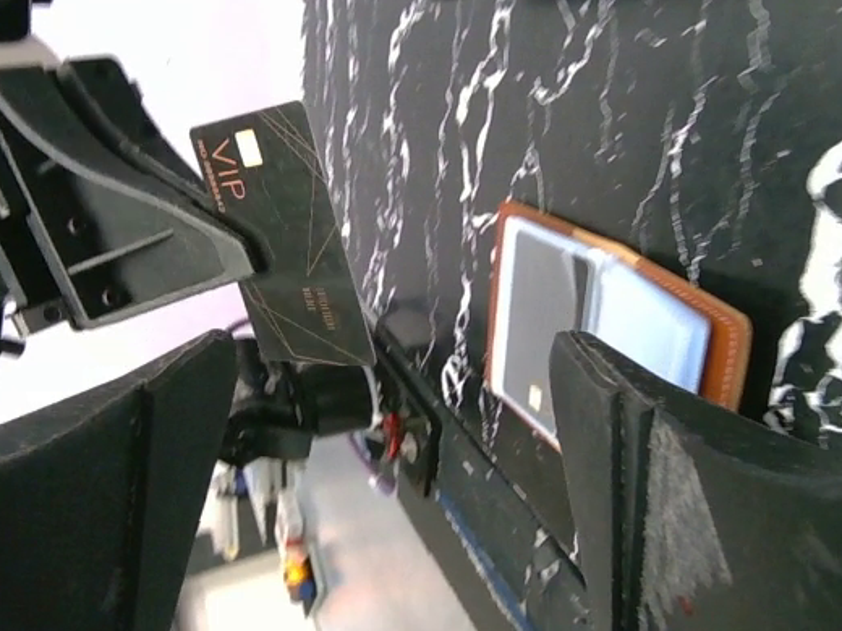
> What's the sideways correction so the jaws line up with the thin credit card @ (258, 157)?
Left by 43mm.
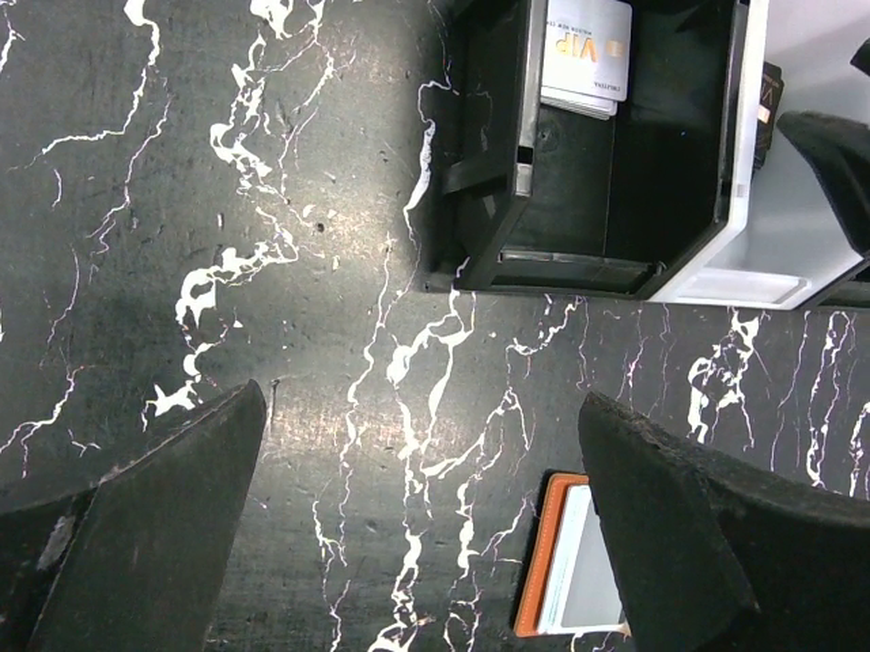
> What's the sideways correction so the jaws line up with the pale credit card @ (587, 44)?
Right by 90mm.
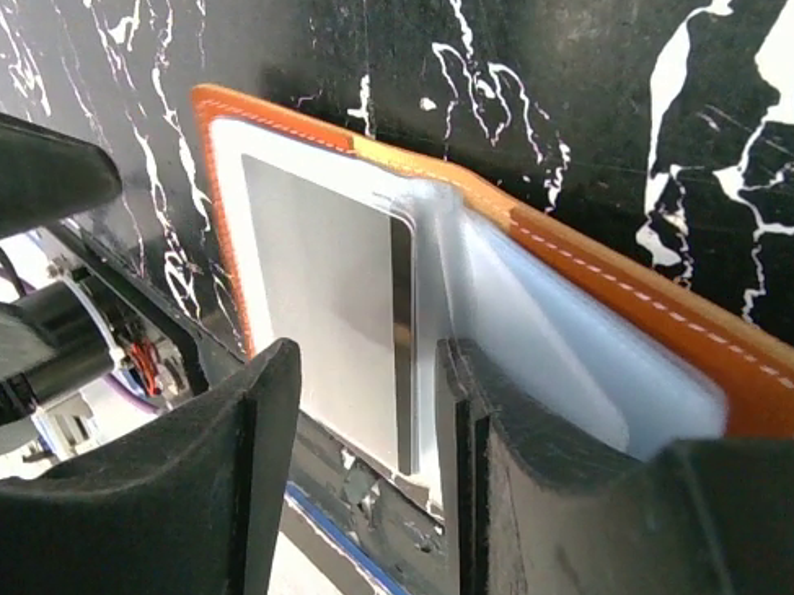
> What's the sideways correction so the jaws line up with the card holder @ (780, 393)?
Right by 61mm.
